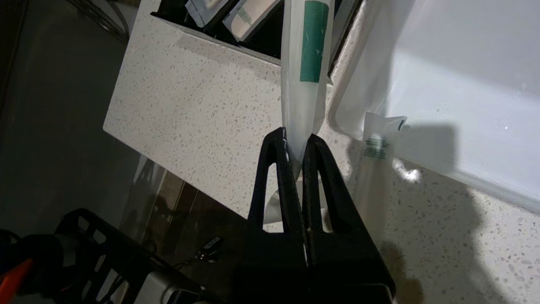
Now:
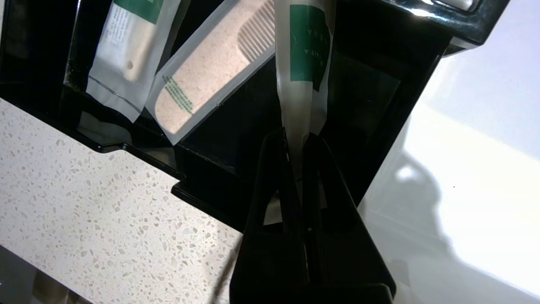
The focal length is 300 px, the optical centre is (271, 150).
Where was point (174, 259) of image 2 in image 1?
[232, 129]
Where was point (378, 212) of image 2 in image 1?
[357, 73]
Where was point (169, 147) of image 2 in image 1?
[237, 45]
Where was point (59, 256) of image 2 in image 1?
[159, 142]
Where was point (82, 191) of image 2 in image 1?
[181, 95]
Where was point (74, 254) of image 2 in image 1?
[169, 139]
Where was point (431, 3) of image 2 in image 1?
out of view
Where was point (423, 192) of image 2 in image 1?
[383, 57]
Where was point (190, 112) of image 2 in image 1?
[250, 24]
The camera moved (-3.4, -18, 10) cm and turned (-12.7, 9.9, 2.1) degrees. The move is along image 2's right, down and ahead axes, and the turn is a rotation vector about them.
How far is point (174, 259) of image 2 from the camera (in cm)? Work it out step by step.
In image 1: (232, 129)
Lens distortion: small
With the camera's turn undone = (232, 129) rotated by (12.7, -9.9, -2.1) degrees = (172, 60)
Disparity in y = 60 - 259 = -199 px
Pixels from centre = 60 - 150 = -90 px
Depth = (focal length · move down - pixels from centre · move ahead) / disparity = (300 · (-18) - (-90) · 10) / (-199) = (-5400 - (-900)) / (-199) = -4500 / (-199) = 22.6 cm
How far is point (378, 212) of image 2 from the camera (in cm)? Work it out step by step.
In image 1: (357, 73)
Lens distortion: small
With the camera's turn undone = (357, 73) rotated by (12.7, -9.9, -2.1) degrees = (304, -2)
Disparity in y = -2 - 212 = -214 px
Pixels from centre = -2 - 150 = -152 px
Depth = (focal length · move down - pixels from centre · move ahead) / disparity = (300 · (-18) - (-152) · 10) / (-214) = (-5400 - (-1520)) / (-214) = -3880 / (-214) = 18.1 cm
